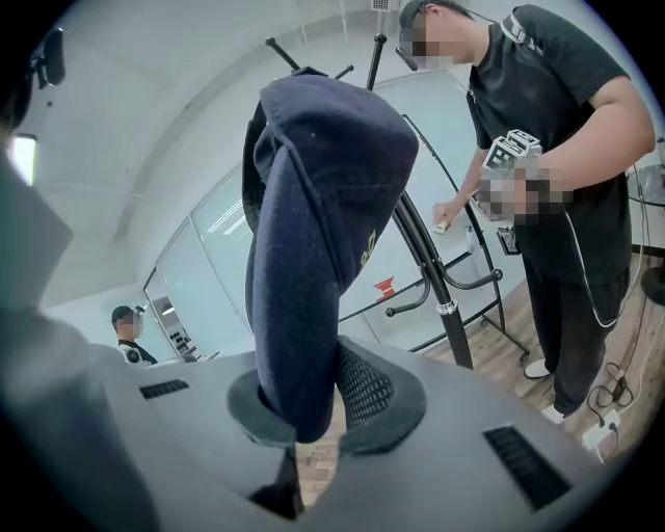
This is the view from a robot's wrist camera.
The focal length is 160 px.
[request] How far is the surface at x=206, y=235 from me, looking through this camera? No need to be exact. Reply in plain English.
[reply] The depth of the surface at x=206, y=235 is 135 cm.
[request] I want to know how far the surface at x=283, y=194 is from the camera. No need to be exact. Reply in plain English.
[reply] Looking through the camera, the surface at x=283, y=194 is about 7 cm away.
[request] How distant is the surface at x=206, y=235 from the surface at x=213, y=282? No need to be exact. Reply in plain English.
[reply] Measured in 3D, the distance from the surface at x=213, y=282 to the surface at x=206, y=235 is 49 cm.
[request] How far back from the lens is the surface at x=268, y=228? No need to be exact. Reply in plain English.
[reply] By my estimate, the surface at x=268, y=228 is 7 cm from the camera.
